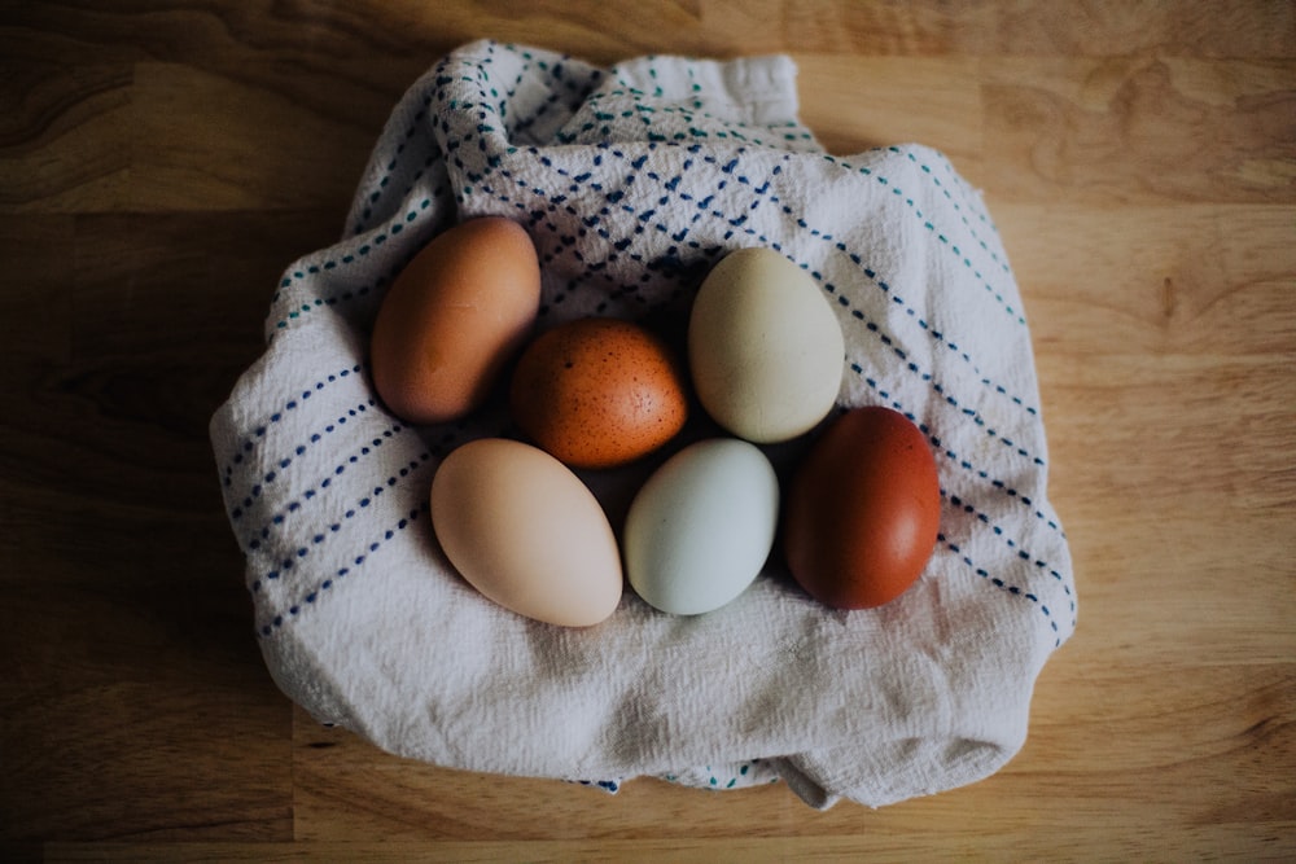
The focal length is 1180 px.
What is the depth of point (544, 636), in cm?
34.1
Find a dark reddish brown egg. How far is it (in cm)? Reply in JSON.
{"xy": [862, 511], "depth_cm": 31.9}
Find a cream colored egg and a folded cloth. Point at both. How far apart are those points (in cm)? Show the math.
Cream colored egg: at (763, 346), depth ≈ 32.0 cm
Folded cloth: at (646, 255), depth ≈ 34.7 cm
Offset across the image ≈ 4.3 cm
Depth offset = 34.7 − 32.0 = 2.7 cm
Straight-line distance = √(offset across the image² + depth offset²) = √(4.3² + 2.7²) = 5.1 cm
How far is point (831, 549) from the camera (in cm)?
32.3
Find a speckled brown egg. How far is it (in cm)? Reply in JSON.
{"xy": [599, 393], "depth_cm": 32.4}
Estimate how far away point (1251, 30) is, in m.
0.401
